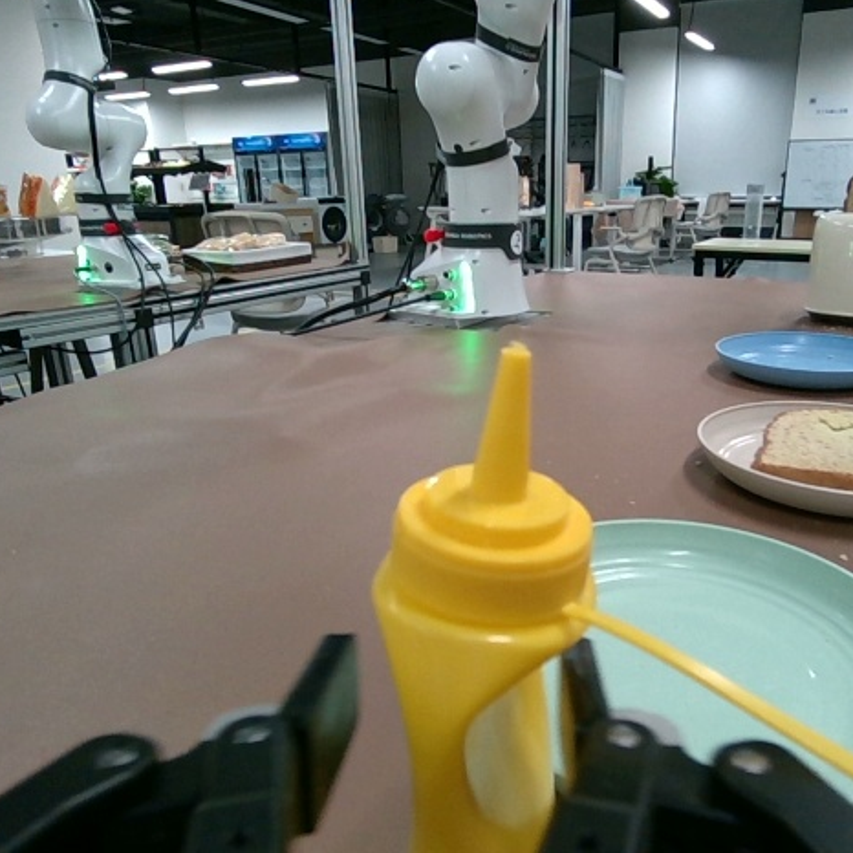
Since the mint green plate at column 789, row 625 won't move, the yellow squeeze bottle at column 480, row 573 must go to the right in the image to meet it.
the mint green plate at column 789, row 625 is the destination; in depth from the camera, the yellow squeeze bottle goes farther
